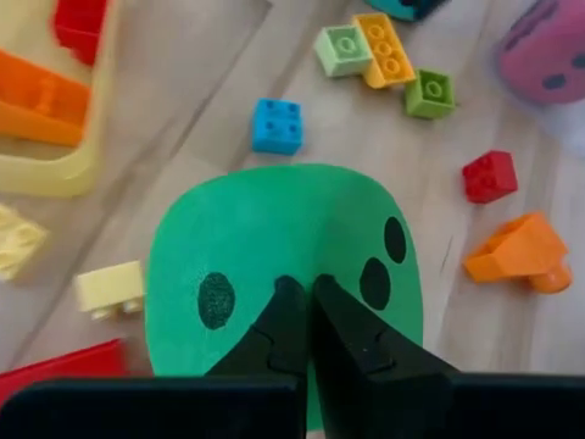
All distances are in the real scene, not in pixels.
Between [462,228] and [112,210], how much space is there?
25.9 centimetres

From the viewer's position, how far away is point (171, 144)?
26.5 cm

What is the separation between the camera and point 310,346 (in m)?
0.090

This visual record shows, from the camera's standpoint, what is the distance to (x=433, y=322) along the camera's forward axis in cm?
28.6

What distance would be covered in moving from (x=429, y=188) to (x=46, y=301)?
0.916 feet

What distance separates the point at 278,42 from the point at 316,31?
0.125ft

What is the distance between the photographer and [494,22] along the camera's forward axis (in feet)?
1.340

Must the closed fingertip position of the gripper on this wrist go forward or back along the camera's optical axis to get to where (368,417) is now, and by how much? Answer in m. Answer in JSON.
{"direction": "back", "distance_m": 0.050}

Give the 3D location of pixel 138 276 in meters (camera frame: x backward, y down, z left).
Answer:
(-0.204, 0.030, 0.082)

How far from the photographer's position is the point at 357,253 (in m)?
0.125

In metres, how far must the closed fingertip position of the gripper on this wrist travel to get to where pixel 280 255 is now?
0.012

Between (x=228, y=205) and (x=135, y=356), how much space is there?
0.146 metres

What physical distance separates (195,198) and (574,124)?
1.220 feet

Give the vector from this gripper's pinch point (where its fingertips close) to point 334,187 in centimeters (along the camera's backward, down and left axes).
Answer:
(-1.6, -3.0, -0.9)

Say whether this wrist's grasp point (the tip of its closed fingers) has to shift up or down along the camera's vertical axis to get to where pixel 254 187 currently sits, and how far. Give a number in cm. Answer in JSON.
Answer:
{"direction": "up", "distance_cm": 3.0}

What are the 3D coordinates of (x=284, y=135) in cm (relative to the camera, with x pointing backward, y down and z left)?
(-27.2, -5.7, 0.6)

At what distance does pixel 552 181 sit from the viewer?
0.366 meters

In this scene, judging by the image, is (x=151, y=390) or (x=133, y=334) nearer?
(x=151, y=390)

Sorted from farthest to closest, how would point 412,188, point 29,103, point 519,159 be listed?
point 519,159 → point 412,188 → point 29,103

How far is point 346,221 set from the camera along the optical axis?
0.405 ft

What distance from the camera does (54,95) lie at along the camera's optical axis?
0.715ft

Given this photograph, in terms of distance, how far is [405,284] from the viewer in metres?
0.149

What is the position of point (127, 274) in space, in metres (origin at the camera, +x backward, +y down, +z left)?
(-0.203, 0.029, 0.087)

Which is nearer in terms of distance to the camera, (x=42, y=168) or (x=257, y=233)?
(x=257, y=233)

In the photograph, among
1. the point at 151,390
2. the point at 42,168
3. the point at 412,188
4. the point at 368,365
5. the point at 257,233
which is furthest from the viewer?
the point at 412,188

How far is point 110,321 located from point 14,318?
0.050 metres

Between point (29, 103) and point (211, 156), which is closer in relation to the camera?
point (29, 103)
